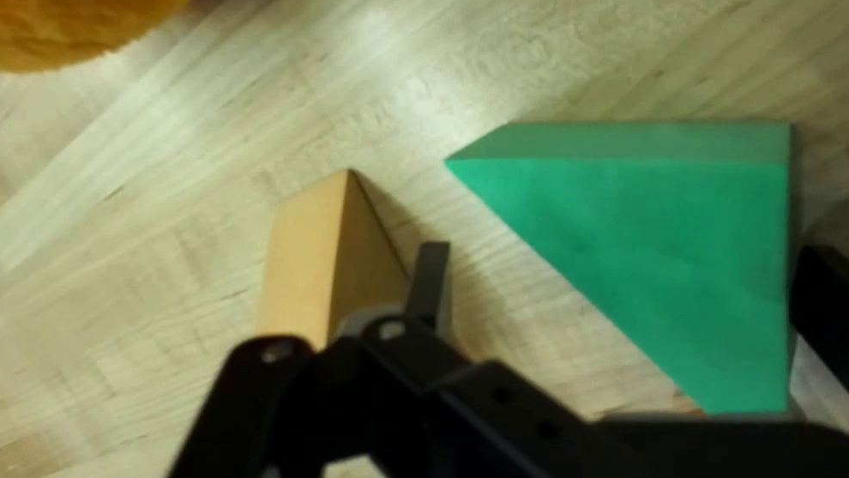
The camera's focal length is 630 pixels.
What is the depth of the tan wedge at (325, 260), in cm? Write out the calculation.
Actual span: about 4.4 cm
Opposite edges: (257, 301), (383, 227)
Apparent span = sqrt((383 - 257)^2 + (301 - 227)^2) = 146 px
Distance from the camera = focal length * actual span / apparent span = 630 * 4.4 / 146 = 19.0 cm
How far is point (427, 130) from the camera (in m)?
0.190
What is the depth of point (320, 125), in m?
0.206
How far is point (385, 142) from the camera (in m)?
0.198
